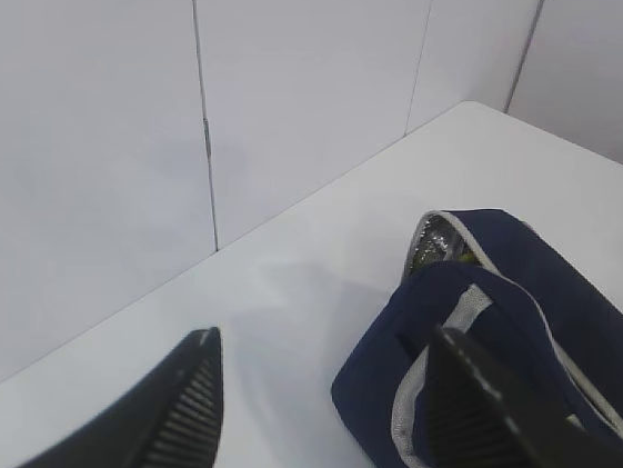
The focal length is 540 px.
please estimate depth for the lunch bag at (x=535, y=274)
0.420 meters.
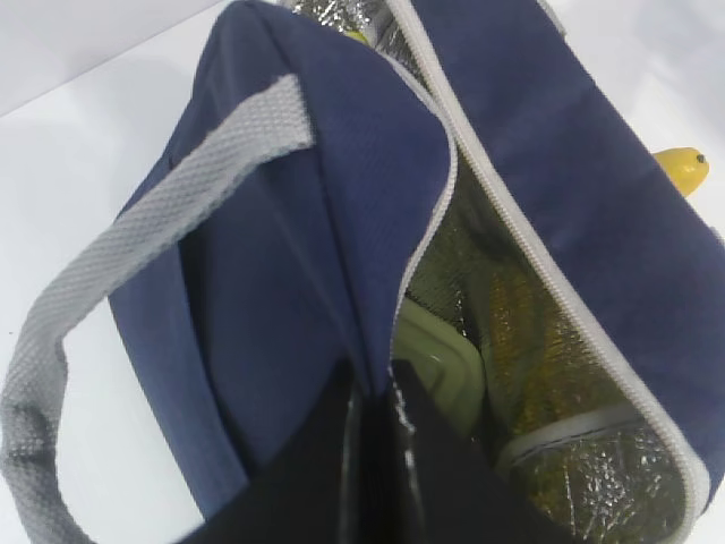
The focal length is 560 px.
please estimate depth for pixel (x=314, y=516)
0.065 meters.
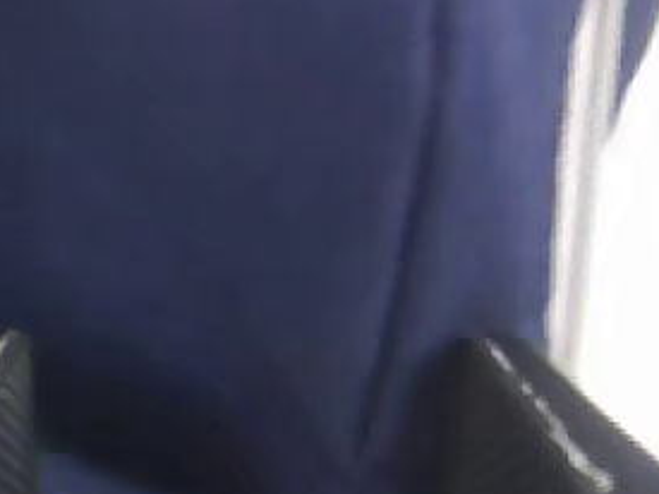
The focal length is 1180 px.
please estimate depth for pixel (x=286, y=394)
0.119 meters.
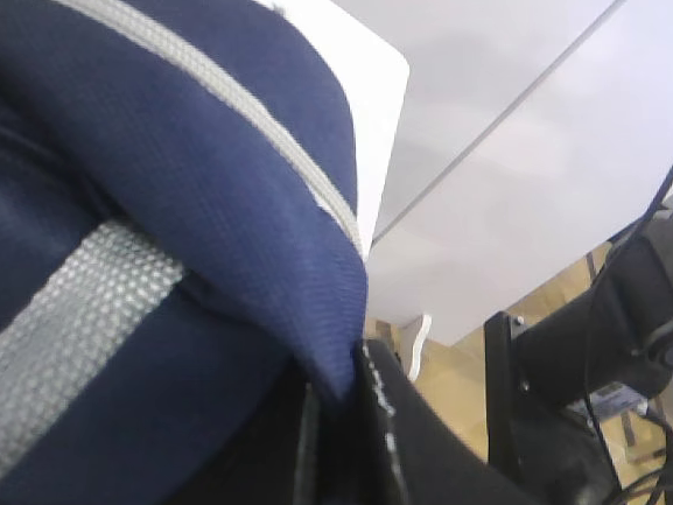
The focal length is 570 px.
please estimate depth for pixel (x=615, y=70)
0.937 meters.
